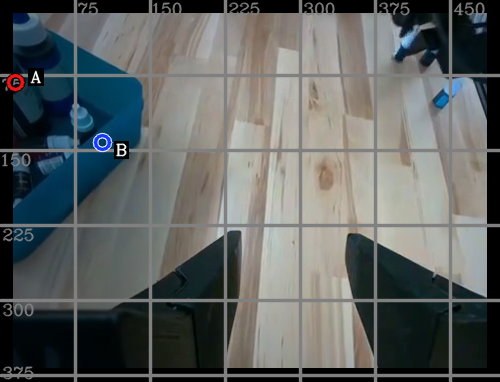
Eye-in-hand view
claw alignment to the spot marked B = 15.4cm to the left, then 0.5cm up.
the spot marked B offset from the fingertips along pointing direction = 17.0cm.
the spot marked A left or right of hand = Left.
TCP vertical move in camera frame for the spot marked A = Up.
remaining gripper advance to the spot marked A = 17.8cm.
